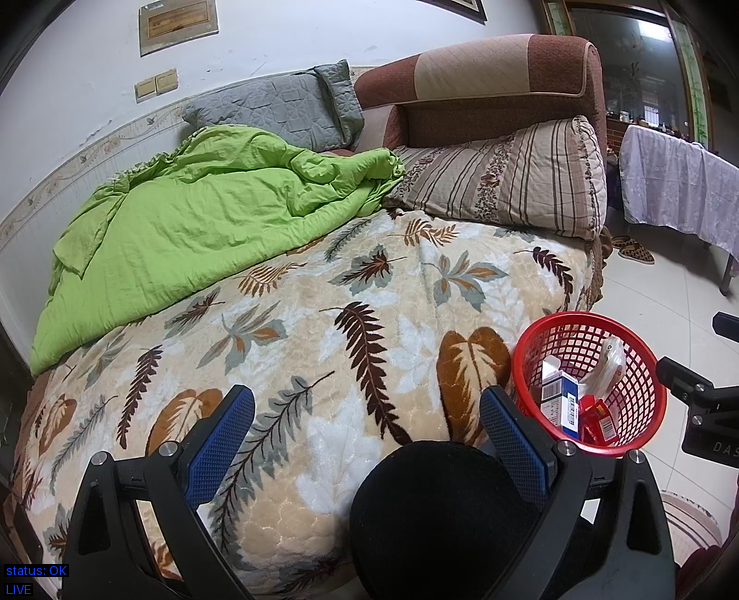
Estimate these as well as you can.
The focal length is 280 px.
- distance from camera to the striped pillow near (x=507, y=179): 55.6 cm
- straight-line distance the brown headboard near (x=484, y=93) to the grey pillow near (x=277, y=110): 69.2 cm
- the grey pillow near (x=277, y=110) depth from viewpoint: 79.4 cm
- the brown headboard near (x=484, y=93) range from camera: 58.6 cm
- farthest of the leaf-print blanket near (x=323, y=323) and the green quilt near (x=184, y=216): the green quilt
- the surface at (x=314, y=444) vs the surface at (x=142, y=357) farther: the surface at (x=142, y=357)
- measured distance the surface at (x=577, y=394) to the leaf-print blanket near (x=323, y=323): 36.4 cm
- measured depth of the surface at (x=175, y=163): 71.6 cm
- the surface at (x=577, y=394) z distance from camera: 27.4 cm
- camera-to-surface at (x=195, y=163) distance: 71.5 cm
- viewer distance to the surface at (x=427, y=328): 35.1 cm
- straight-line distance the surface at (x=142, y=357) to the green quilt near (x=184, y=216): 41.7 cm
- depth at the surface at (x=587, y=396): 26.4 cm
